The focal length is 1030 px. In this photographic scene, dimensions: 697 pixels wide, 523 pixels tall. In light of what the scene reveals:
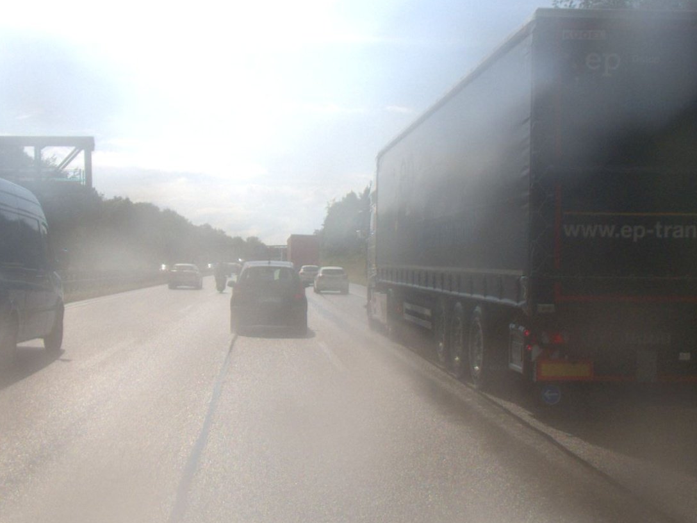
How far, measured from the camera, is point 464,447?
9.07m

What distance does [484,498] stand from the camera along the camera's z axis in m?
7.03

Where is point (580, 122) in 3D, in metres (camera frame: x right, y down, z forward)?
(2.19, -1.25, 9.94)

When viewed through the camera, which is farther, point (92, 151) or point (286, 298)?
point (92, 151)

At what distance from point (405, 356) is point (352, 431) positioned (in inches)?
338

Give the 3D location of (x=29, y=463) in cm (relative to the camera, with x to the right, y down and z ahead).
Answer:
(-248, 150, 790)

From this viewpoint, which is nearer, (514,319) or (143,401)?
(514,319)

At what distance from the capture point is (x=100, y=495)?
6940 millimetres

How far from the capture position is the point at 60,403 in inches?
446

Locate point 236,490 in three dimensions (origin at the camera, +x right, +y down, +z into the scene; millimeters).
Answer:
(-780, 1522, 7183)

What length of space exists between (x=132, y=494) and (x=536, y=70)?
573cm

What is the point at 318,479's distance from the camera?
7.58 m

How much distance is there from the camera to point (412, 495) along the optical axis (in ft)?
23.2

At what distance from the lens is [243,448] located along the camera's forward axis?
8955 mm

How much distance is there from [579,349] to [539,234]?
1150 mm

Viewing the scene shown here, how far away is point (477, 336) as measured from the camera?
13.7m

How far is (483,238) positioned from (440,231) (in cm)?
317

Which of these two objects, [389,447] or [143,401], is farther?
[143,401]

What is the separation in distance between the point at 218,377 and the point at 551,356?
217 inches

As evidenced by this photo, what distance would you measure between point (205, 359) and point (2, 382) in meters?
4.63

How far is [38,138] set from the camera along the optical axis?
179 ft

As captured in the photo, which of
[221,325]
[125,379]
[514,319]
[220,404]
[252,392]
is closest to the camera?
[514,319]

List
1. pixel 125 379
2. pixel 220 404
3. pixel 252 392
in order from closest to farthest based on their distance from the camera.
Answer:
pixel 220 404, pixel 252 392, pixel 125 379
